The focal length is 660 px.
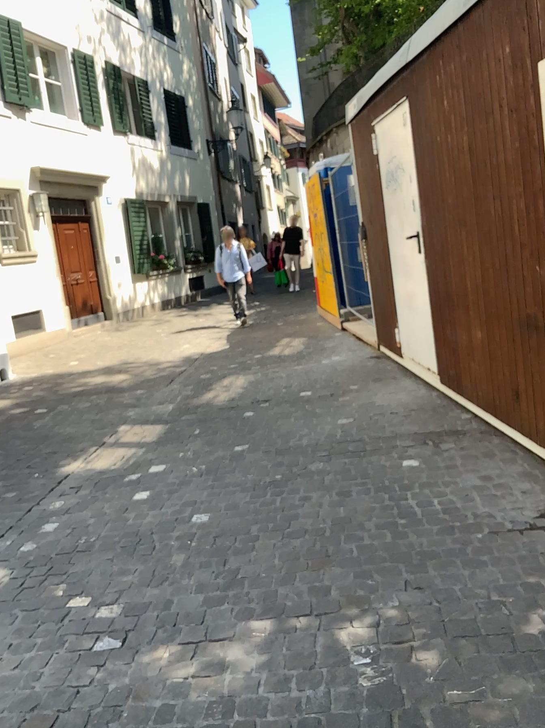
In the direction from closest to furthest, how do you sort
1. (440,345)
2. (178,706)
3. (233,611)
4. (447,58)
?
(178,706) → (233,611) → (447,58) → (440,345)

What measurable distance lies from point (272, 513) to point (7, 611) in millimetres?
1284

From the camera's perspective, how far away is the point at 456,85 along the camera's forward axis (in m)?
3.61

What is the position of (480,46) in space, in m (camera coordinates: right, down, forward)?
(1.03, -1.57, 3.24)

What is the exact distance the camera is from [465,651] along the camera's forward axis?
209 centimetres

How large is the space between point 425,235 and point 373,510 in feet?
7.04

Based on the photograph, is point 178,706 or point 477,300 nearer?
point 178,706

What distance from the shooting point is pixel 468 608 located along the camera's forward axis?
230cm

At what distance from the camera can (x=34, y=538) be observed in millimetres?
3515

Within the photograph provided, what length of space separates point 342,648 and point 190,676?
0.51 m

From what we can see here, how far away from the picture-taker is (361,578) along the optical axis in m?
2.61

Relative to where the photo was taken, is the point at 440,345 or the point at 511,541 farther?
the point at 440,345

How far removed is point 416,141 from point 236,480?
8.47 feet

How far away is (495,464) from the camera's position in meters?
3.52

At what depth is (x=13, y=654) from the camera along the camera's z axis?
249cm

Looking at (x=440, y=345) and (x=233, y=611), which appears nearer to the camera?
(x=233, y=611)

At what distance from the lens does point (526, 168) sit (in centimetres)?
298

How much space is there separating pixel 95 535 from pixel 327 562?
131 cm

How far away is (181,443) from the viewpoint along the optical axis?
4.82 m

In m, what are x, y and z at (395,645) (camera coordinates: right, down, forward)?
(0.40, 0.92, 2.17)

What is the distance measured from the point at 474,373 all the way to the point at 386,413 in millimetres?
841

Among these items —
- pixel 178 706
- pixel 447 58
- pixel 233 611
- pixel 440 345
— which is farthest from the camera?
pixel 440 345

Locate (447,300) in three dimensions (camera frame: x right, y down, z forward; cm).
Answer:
(115, -42, 434)
